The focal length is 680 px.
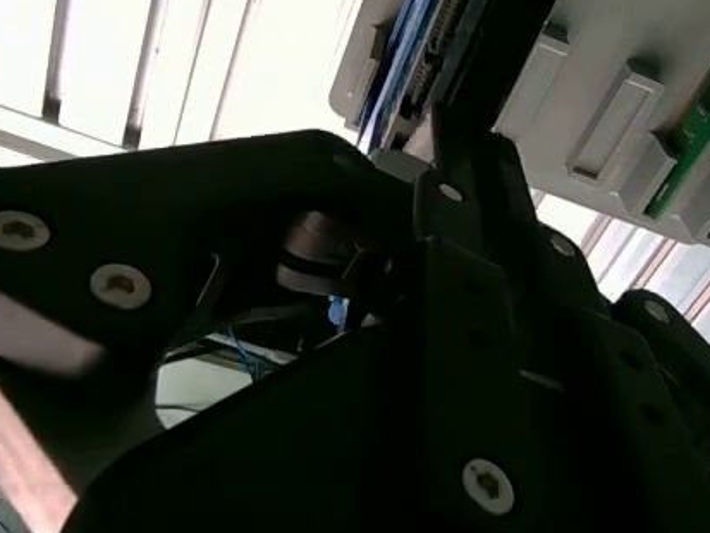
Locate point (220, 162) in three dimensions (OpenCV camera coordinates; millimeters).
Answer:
(-20, -16, 102)

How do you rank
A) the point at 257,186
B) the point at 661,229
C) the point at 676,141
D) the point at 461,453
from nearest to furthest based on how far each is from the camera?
the point at 461,453, the point at 257,186, the point at 676,141, the point at 661,229

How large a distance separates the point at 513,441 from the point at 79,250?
0.052m

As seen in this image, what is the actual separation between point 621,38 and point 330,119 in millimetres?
138

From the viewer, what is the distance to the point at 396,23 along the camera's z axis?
0.285m

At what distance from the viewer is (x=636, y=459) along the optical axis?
0.076 m

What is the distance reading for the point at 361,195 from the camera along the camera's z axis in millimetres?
111

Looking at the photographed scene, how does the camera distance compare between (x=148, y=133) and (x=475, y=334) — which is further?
(x=148, y=133)

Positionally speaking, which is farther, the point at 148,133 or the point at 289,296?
the point at 148,133

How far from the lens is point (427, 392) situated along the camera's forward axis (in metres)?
0.073

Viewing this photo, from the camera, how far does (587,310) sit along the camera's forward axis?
0.102 metres

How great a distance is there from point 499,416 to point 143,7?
0.285 meters

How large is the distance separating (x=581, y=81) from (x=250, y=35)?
151mm

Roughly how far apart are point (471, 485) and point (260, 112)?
0.284m

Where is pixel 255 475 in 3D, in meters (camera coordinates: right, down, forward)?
(-0.009, 0.020, 0.068)

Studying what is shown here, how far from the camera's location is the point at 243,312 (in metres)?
0.108

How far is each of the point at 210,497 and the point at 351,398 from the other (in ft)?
0.068

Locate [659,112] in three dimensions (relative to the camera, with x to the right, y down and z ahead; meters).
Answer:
(0.140, -0.071, 0.297)

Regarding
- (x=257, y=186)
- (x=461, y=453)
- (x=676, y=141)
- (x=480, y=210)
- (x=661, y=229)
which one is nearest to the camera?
(x=461, y=453)

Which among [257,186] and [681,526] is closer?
[681,526]

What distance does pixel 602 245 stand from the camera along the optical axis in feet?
1.154

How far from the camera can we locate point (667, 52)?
28.0cm

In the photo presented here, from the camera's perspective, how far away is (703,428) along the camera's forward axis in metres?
0.106
